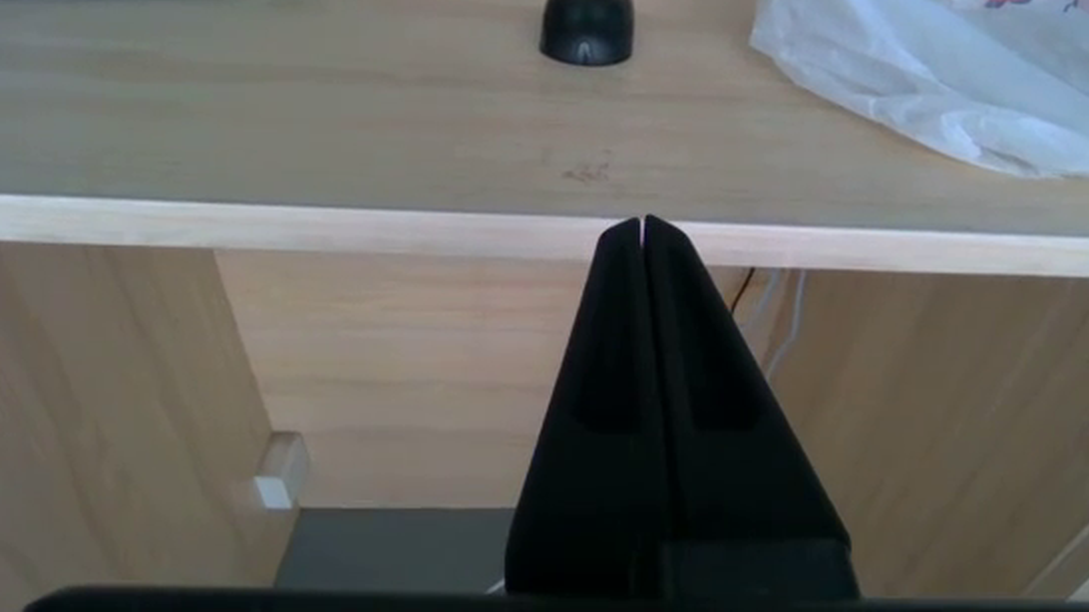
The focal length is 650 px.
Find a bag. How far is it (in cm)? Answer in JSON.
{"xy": [998, 20], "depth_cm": 25.8}
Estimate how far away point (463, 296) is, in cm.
88.3
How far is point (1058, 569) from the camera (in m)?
0.414
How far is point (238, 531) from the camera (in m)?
0.900
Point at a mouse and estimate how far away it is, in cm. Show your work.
Pixel: (589, 16)
Opposite edges: (543, 23), (633, 23)
Span in pixels = 633 − 543 = 90 px
True span ≈ 4.8 cm
Distance from the camera = focal length × true span / span in pixels = 650 × 4.8 / 90 = 34.7 cm
